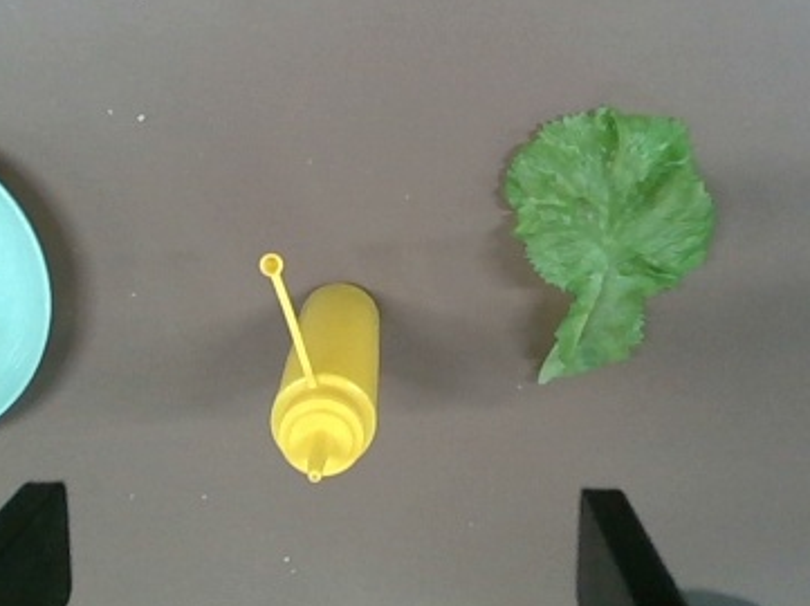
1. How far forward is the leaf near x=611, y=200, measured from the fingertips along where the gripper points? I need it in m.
0.339 meters
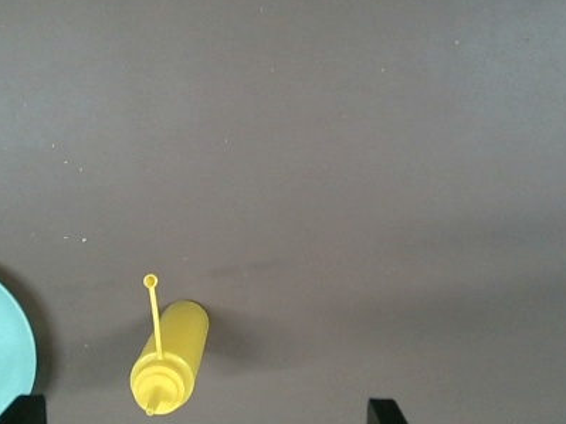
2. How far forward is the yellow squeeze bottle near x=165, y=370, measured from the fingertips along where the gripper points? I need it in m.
0.223 meters
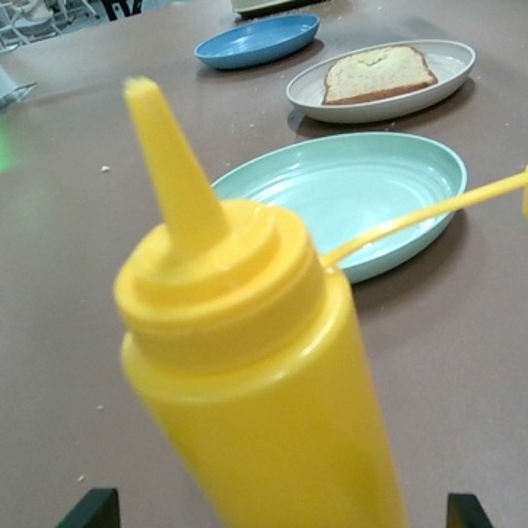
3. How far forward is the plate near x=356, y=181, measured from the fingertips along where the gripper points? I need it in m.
0.284 meters
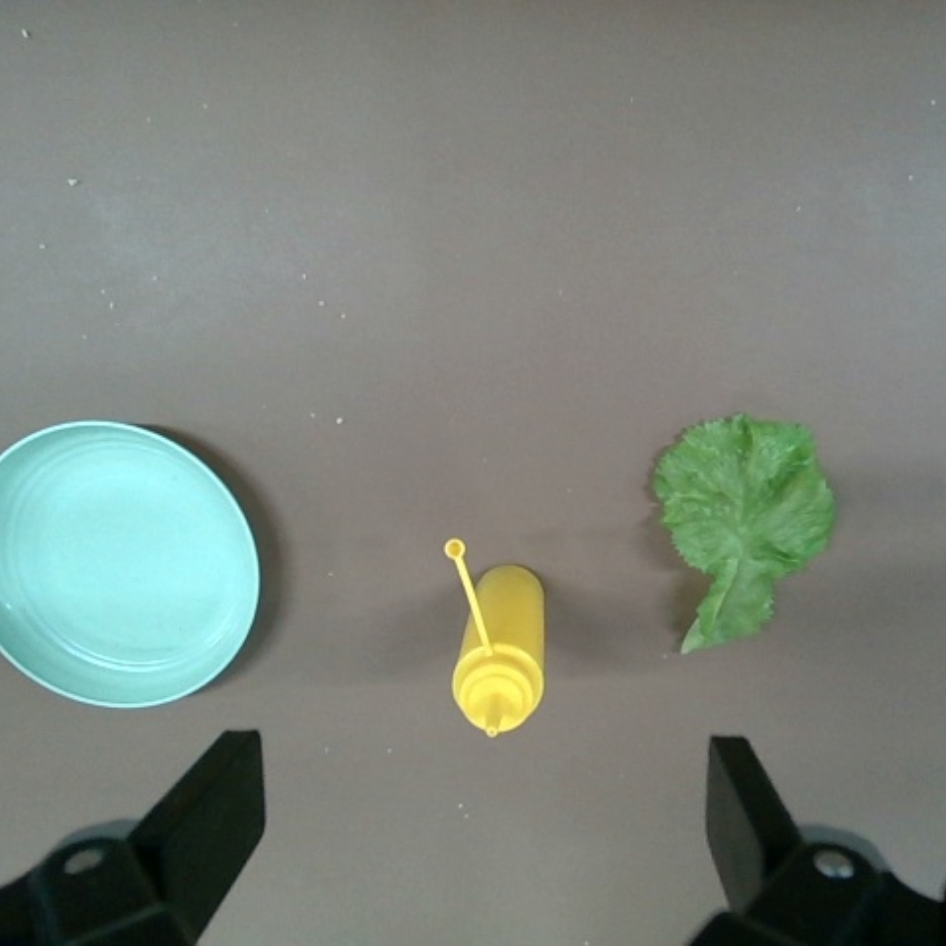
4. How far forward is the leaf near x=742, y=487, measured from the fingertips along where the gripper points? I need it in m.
0.345 meters
